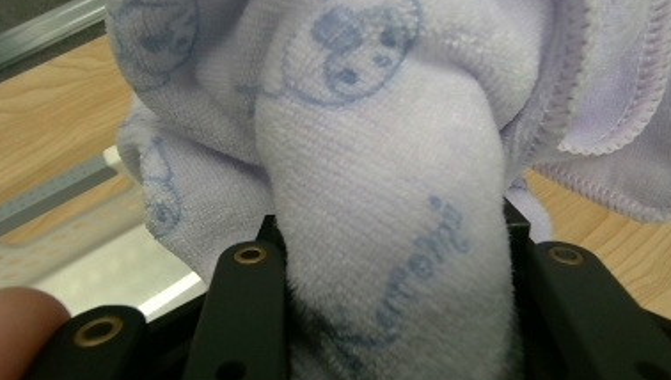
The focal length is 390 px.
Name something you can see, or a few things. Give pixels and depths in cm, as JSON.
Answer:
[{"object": "towel", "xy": [394, 189], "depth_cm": 6.9}]

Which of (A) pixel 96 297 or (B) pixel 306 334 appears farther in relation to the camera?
(A) pixel 96 297

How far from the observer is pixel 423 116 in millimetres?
72

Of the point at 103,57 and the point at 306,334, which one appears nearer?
the point at 306,334

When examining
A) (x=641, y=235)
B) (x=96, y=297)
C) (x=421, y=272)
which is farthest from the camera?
(x=641, y=235)

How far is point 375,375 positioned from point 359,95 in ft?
0.171

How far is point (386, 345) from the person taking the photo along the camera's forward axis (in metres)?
0.069

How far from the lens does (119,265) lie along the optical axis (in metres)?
0.288

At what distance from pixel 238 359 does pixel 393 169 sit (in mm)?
40

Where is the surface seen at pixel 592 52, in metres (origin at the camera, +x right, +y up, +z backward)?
(0.054, 0.029, -0.079)

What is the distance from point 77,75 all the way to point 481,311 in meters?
0.370

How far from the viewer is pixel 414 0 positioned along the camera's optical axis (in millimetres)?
73

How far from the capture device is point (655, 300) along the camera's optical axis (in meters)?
0.301

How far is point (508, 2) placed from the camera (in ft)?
0.258

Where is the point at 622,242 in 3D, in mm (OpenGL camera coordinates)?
(237, -43, -310)

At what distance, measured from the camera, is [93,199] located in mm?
289

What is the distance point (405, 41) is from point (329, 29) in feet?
0.049

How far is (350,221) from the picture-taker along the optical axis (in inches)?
2.78
